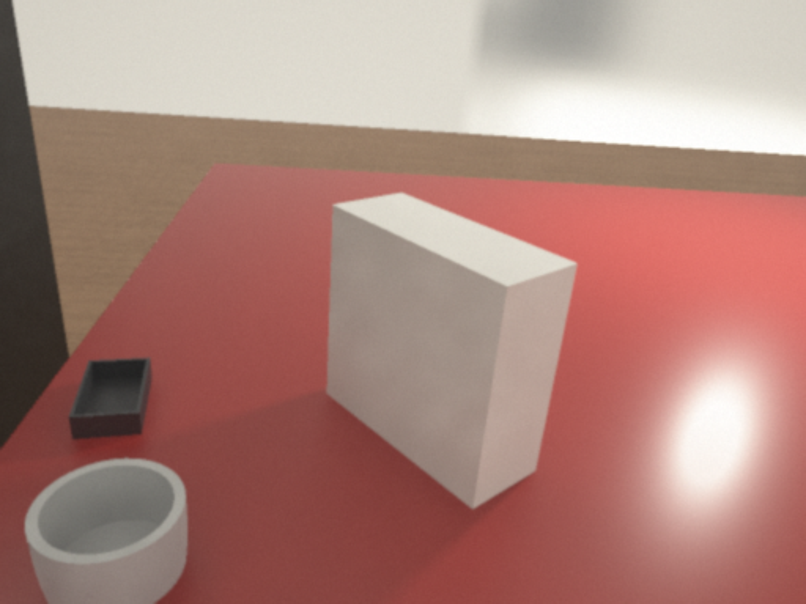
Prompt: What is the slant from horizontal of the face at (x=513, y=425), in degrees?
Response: 90

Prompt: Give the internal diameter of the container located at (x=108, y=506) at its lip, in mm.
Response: 56

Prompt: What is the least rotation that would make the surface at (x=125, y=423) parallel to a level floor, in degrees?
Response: 90

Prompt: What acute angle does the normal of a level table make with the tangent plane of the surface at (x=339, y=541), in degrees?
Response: 90

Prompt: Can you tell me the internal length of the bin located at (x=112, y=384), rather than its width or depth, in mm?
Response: 60

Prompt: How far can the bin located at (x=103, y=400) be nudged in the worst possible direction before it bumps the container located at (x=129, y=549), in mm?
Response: 69

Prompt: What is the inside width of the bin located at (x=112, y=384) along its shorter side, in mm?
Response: 34

